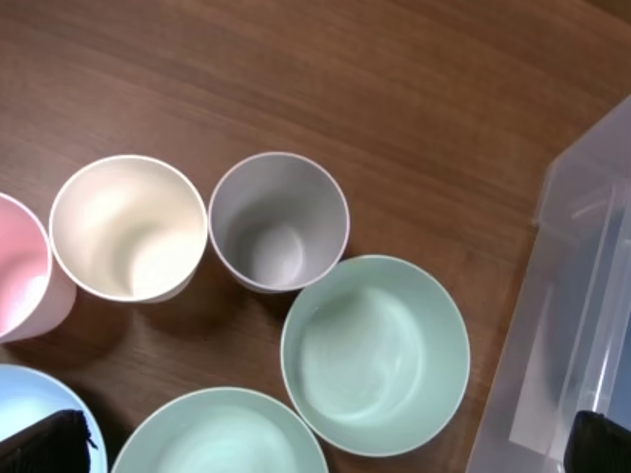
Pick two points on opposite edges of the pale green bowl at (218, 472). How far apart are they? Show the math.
True span ≈ 11.2 cm
Edge pixels: (117, 460), (324, 460)
Apparent span = 324 - 117 = 207 px
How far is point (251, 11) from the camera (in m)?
0.39
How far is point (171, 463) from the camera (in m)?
0.30
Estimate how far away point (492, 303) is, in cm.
37.2
